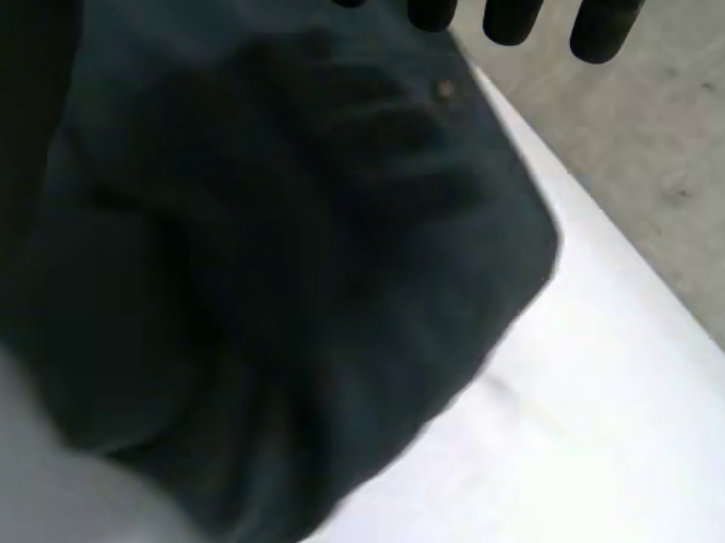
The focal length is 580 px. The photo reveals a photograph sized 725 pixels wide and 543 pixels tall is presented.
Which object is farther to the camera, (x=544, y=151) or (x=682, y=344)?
(x=544, y=151)

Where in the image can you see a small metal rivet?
[445,87]

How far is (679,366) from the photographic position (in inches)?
20.11

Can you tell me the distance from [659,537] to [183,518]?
9.90 inches

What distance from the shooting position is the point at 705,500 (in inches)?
14.30

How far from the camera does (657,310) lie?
58.6 cm

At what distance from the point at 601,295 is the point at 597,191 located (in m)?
0.276

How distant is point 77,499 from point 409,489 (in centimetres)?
10.9

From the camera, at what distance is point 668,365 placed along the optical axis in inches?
19.26

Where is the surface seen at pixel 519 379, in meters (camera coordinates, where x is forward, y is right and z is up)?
(0.300, 0.078, -0.054)

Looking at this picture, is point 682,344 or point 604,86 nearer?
point 682,344

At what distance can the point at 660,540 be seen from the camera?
0.297 metres

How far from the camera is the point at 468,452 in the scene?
237mm

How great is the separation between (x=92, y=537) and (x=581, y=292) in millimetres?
396

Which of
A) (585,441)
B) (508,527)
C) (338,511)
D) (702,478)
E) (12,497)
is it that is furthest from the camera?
(702,478)

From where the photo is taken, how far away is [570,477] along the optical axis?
0.910 ft

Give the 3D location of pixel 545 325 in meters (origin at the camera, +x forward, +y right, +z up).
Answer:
(0.367, 0.112, -0.033)

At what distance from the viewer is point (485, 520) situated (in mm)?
219
